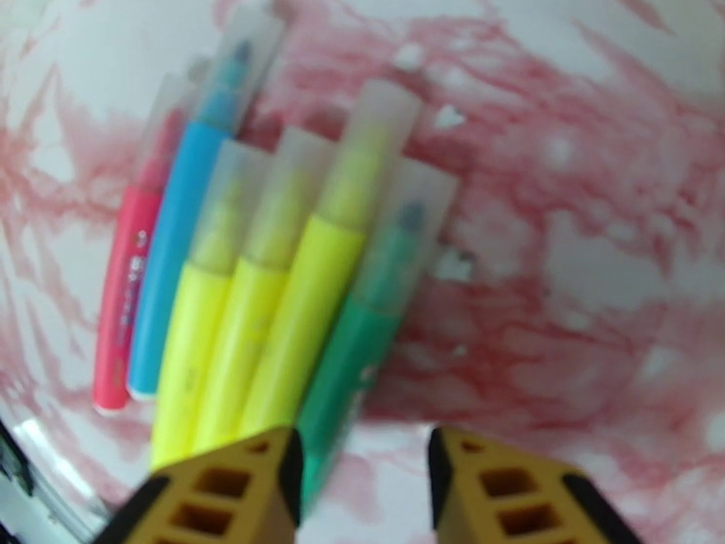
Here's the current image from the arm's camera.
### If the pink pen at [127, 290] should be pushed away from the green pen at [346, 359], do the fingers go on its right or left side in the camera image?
Right.

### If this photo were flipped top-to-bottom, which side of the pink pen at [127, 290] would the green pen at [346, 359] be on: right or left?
Right.

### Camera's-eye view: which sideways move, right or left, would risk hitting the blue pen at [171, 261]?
Left.

